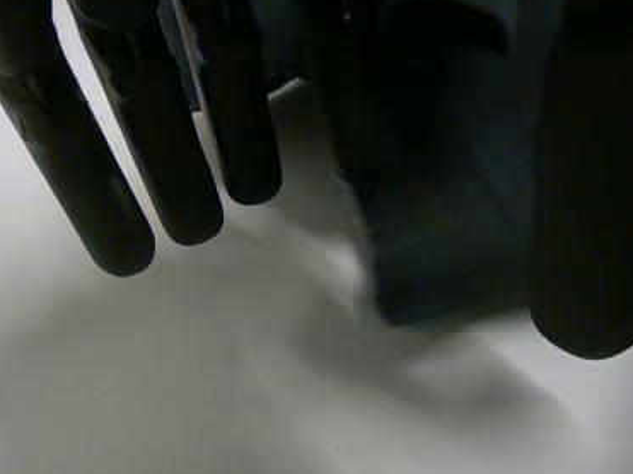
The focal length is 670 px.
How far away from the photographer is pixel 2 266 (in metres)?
0.193

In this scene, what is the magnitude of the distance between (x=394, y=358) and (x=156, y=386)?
0.053 m

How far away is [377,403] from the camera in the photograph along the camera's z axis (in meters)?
0.135

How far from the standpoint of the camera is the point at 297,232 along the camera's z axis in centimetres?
18.8

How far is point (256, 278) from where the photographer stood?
0.570ft

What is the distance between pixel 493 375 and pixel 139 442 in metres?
0.075

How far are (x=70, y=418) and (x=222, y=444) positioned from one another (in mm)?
36

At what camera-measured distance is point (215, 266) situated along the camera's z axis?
180 millimetres

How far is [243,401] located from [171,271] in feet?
0.176

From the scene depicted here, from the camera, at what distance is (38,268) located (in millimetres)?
190

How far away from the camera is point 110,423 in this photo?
0.139 m

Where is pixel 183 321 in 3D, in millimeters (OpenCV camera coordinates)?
(-32, 21, 163)

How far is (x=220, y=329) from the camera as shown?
0.522ft

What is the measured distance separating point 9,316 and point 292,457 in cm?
9.1

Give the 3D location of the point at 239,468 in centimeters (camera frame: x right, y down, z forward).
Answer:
(-1.5, 4.5, 12.6)

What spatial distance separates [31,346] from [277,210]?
0.251 feet

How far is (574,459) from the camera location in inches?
4.70

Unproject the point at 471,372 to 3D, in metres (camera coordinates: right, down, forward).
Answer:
(0.033, 0.029, 0.139)
